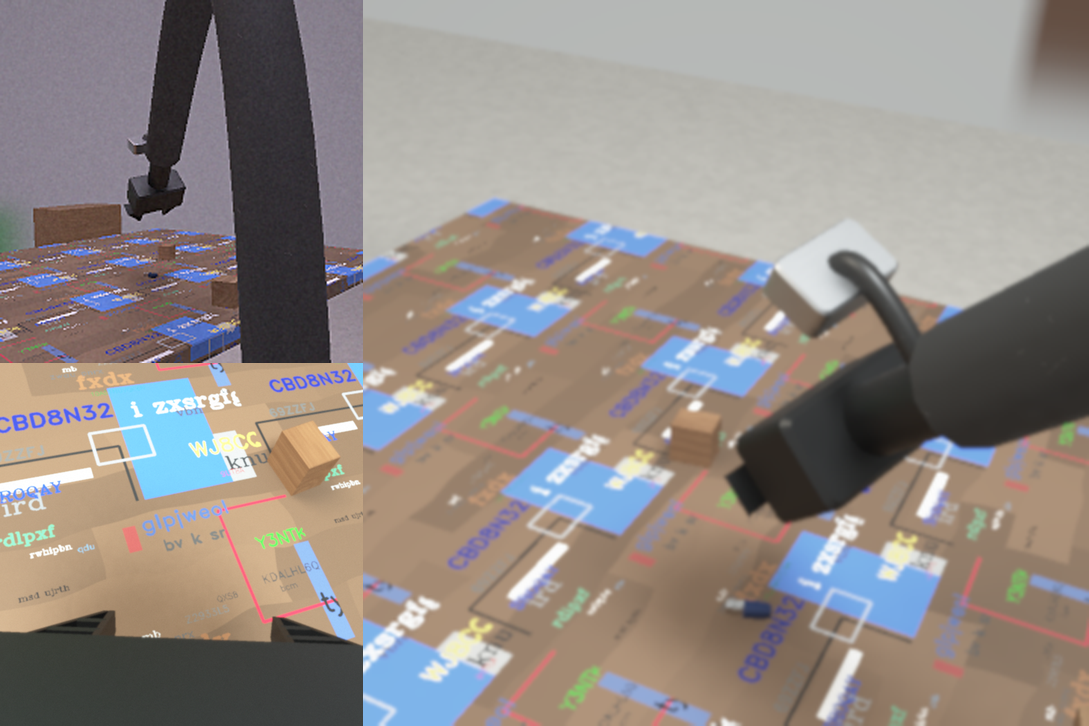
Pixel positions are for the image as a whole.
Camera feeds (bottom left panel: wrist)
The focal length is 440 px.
Query: please estimate depth for pixel (316, 472)
Tell me briefly.
Result: From the viewpoint of this photo, pixel (316, 472) is 31 cm away.
Query: How far away from the viewer does the block at (302, 457) sit? Tell me briefly.
Result: From where the picture was taken, the block at (302, 457) is about 30 cm away.
Query: Is pixel (13, 518) at less than 50 cm from the camera? Yes or no?
Result: yes
Query: How much is the distance from the block at (302, 457) to pixel (316, 472)? Tell me briefly.
Result: The actual distance between the block at (302, 457) and pixel (316, 472) is close to 2 cm.
Query: Compute the norm of the vector from pixel (210, 406) to pixel (152, 397). Tell me briefly.
Result: The segment joining pixel (210, 406) and pixel (152, 397) has a length of 5 cm.
Query: Say whether pixel (130, 583) sits closer to the lens than pixel (310, 410) does. Yes or no?
Result: yes
Query: Say which is nearer to the lens: pixel (222, 605) or pixel (152, 397). Tell me briefly.
Result: Between pixel (152, 397) and pixel (222, 605), the nearer to the camera turns out to be pixel (222, 605).
Query: Tell me how far into the scene pixel (210, 406) sits, measured from the camera. Tell me briefly.
Result: The depth of pixel (210, 406) is 36 cm.
